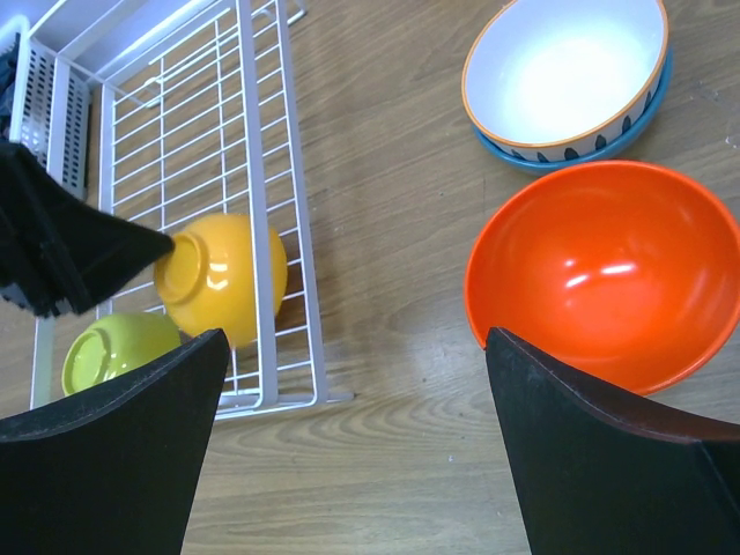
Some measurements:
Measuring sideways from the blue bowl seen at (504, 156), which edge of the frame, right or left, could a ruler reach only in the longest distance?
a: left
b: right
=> a
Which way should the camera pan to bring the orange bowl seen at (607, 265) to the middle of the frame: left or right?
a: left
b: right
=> b
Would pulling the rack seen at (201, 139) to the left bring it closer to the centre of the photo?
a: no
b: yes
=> a
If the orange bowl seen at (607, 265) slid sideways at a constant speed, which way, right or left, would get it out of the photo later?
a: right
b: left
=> b
